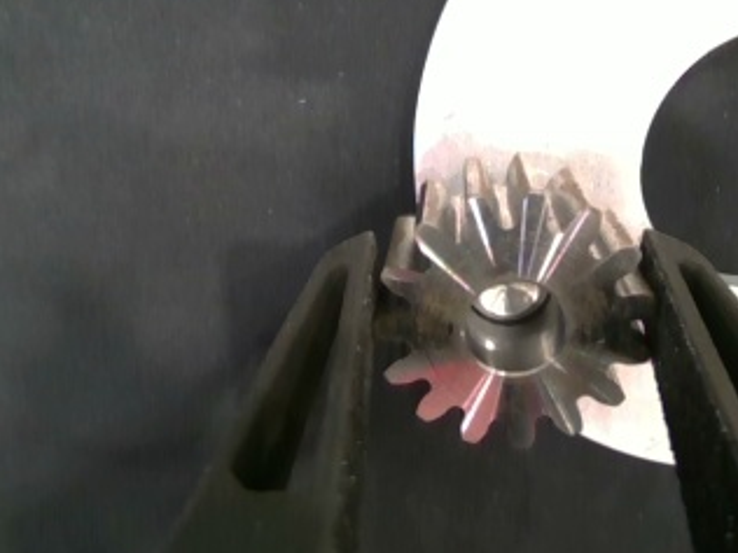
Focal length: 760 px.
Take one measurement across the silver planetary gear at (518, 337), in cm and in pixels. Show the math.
True span ≈ 4.6 cm
Edges: (514, 157), (521, 444)
Span in pixels = √((521 − 514)² + (444 − 157)²) = 287 px
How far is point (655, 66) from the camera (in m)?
0.137
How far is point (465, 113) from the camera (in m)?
0.141
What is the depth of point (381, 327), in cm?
11.4
